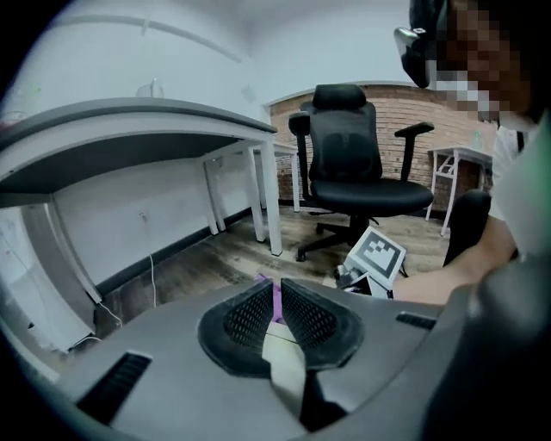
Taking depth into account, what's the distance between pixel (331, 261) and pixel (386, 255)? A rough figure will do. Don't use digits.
Twenty-six inches
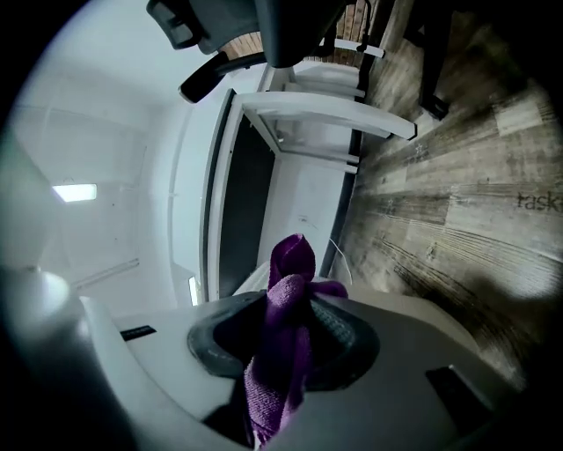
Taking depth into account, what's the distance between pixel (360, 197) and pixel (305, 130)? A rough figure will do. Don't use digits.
Thirty-one inches
